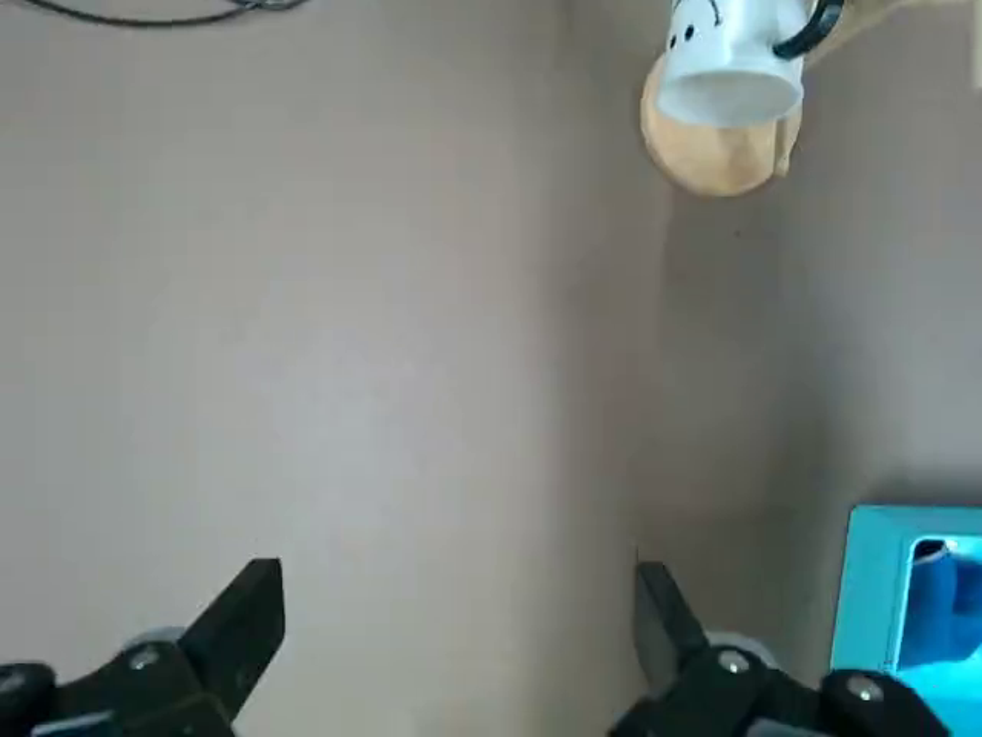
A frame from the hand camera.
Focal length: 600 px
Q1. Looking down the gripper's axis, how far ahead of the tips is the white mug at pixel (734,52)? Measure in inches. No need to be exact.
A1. The white mug at pixel (734,52) is 9 inches ahead.

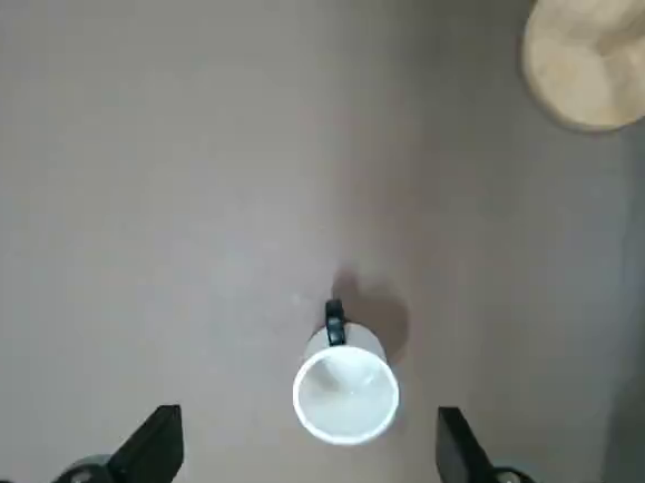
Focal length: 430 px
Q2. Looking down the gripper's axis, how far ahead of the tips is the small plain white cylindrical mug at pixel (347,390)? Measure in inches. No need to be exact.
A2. The small plain white cylindrical mug at pixel (347,390) is 12 inches ahead.

